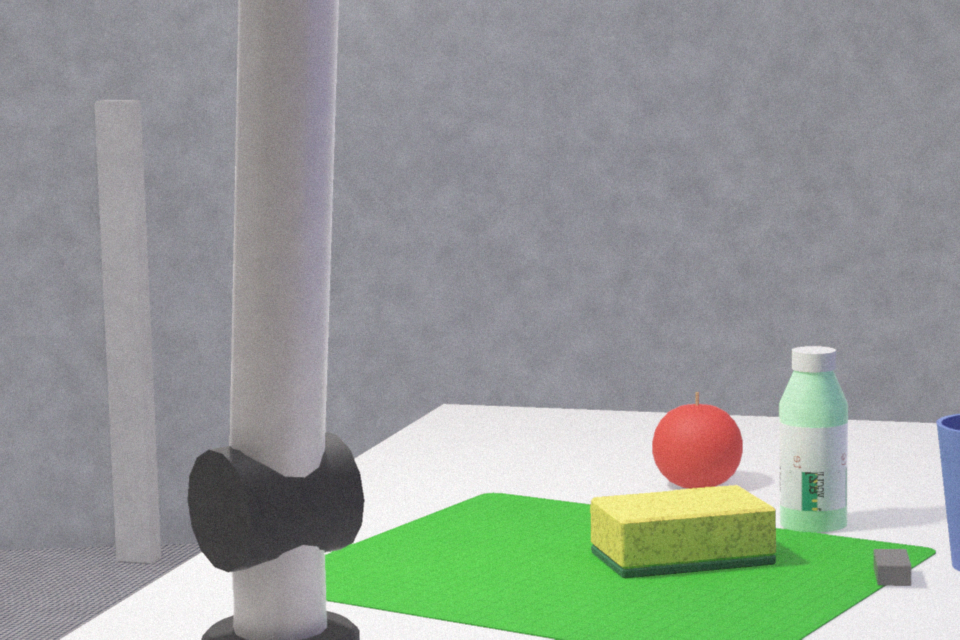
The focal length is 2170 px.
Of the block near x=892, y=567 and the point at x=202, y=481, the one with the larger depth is the block near x=892, y=567.
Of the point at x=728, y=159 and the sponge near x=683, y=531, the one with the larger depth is the point at x=728, y=159.
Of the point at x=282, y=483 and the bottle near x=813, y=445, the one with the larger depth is the bottle near x=813, y=445.
